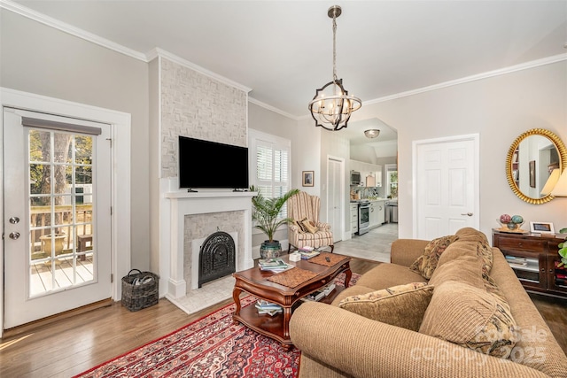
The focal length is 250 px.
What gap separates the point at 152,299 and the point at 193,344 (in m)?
1.00

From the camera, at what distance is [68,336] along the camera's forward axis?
221 centimetres

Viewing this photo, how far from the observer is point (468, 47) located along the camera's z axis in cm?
291

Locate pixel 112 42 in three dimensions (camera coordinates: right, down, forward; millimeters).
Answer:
(-1946, -1670, 2811)

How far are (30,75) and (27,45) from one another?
276mm

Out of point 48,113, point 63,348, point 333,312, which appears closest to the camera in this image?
point 333,312

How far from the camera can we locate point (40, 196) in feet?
8.09

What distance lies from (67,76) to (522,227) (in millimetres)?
5699

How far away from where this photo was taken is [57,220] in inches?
101

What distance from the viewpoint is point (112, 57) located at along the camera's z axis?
2.87m

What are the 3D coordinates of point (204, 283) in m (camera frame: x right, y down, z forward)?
(-1.07, 1.27, 3.33)

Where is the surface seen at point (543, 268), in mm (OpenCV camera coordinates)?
(3032, 930, 2887)

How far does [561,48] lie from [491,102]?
801 mm

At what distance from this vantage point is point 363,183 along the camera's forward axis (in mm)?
8648

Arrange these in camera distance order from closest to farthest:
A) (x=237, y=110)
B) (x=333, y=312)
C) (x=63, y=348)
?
(x=333, y=312), (x=63, y=348), (x=237, y=110)

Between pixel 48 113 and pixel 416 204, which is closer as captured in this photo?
pixel 48 113

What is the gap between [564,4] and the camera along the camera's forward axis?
2.22 m

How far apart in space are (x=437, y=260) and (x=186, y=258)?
2781 mm

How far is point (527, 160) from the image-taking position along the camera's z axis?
326 centimetres

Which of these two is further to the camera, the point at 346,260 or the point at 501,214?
the point at 501,214

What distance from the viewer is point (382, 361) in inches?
34.9

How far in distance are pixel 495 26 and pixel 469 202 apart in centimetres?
228
